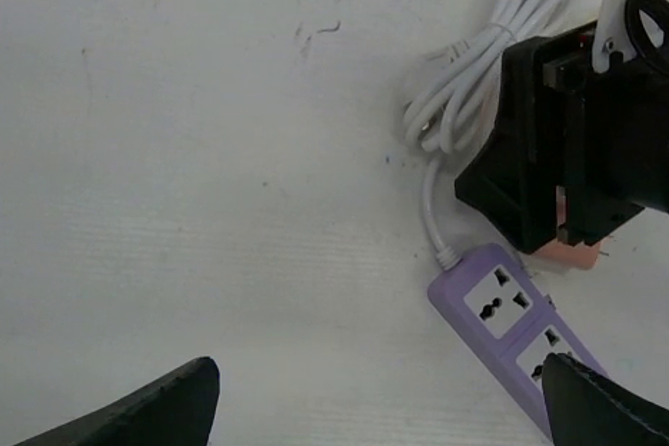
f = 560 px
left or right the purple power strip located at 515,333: Right
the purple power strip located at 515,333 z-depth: 34 cm
